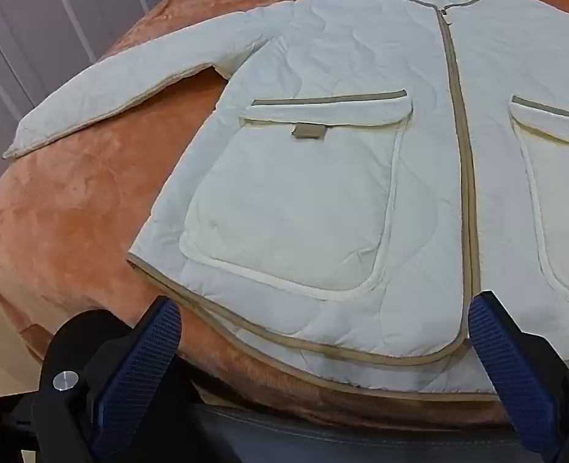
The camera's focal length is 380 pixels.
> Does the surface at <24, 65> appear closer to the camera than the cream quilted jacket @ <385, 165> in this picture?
no
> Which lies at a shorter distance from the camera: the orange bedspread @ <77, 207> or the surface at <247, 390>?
Closer: the surface at <247, 390>
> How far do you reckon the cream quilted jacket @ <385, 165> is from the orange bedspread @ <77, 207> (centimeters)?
Looks like 31.4 centimeters.
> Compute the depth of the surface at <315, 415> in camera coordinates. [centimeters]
It's about 28.1 centimeters away.
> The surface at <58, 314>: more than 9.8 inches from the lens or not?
yes
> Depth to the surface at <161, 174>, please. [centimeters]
37.2 centimeters.
